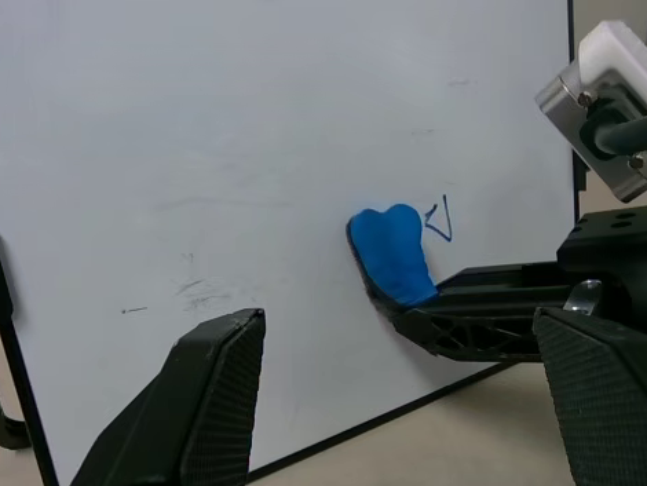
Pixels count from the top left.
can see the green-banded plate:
no
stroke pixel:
(449, 231)
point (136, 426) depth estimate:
6.6 centimetres
